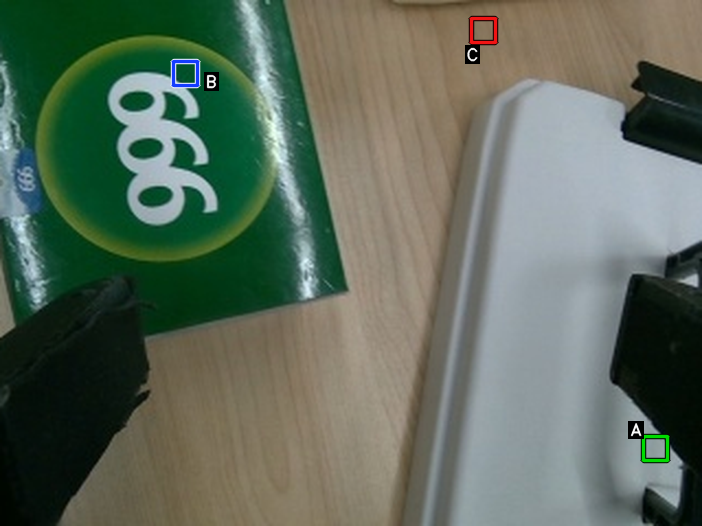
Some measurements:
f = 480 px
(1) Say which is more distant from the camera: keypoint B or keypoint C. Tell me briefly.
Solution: Farther: keypoint C
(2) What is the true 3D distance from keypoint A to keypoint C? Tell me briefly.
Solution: Best guess: 7.8 inches.
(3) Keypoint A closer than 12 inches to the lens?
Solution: Yes.
